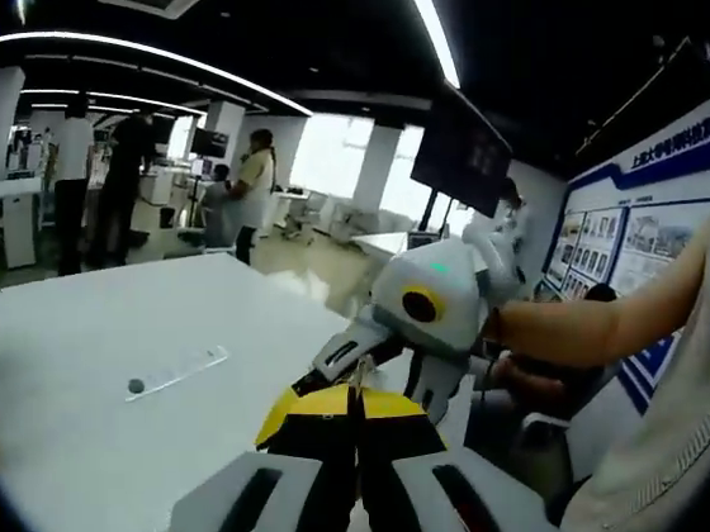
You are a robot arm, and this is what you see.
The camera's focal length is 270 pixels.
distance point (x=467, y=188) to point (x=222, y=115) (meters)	6.6
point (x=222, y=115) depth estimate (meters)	5.2
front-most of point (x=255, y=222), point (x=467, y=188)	point (x=467, y=188)
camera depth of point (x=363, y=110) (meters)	4.7
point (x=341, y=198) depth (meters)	5.3
